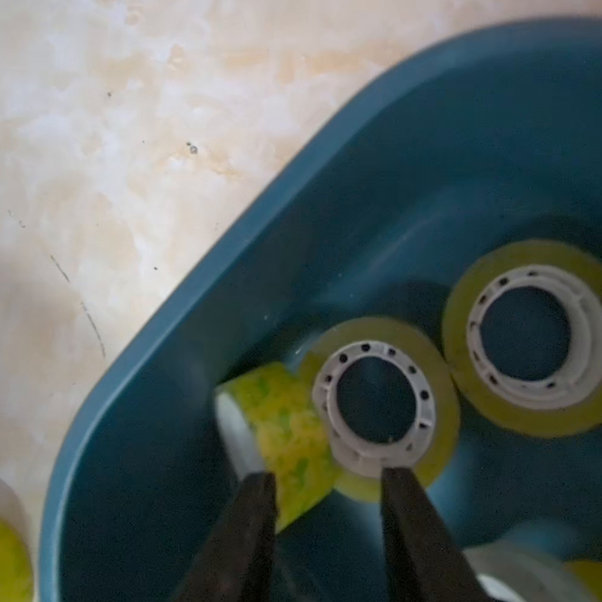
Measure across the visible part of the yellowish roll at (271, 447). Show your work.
Physical size ≈ 2.7 cm
Edge pixels: (231, 464), (323, 427)
Apparent size = sqrt((323 - 231)^2 + (464 - 427)^2) = 99 px
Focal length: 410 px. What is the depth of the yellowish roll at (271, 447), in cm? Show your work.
Depth = focal length * physical size / apparent size = 410 * 2.7 / 99 = 11.2 cm
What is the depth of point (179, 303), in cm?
8.2
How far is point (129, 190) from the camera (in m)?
0.164
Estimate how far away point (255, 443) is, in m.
0.106
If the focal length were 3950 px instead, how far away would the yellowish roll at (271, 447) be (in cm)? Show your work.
Depth = focal length * physical size / apparent size = 3950 * 2.7 / 99 = 107.7 cm
